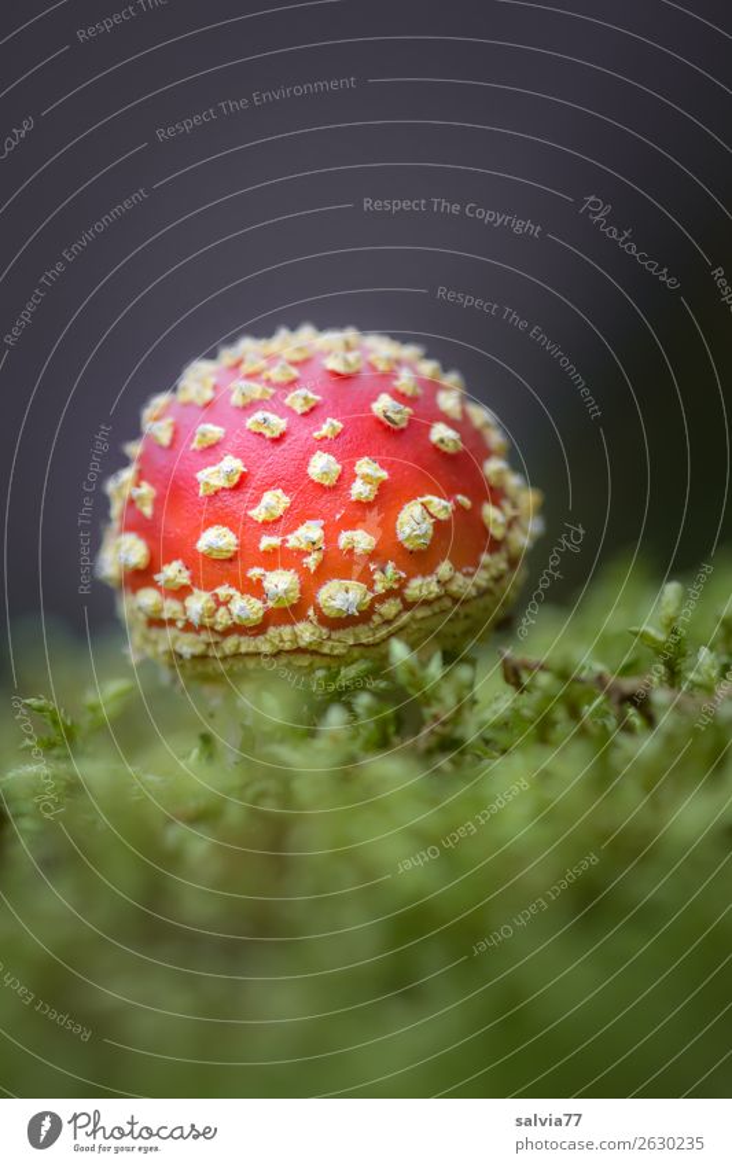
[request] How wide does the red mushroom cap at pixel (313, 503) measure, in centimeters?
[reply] approx. 4.9 cm
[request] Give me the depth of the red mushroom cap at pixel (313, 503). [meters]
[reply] approx. 0.169 m
